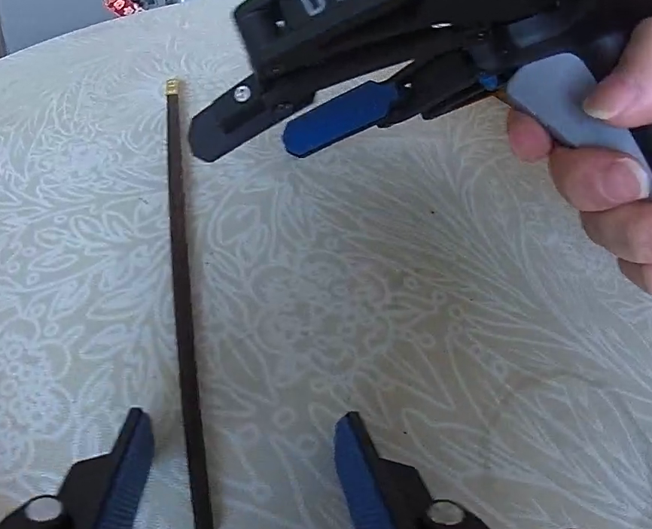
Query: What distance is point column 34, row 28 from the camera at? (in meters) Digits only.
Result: 0.631
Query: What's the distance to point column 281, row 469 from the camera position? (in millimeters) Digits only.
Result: 116
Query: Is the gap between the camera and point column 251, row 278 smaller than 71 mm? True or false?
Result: False.
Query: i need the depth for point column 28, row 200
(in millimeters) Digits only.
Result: 175
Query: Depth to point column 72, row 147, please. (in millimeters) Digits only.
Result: 205
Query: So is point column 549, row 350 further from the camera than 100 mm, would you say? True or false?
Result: True.
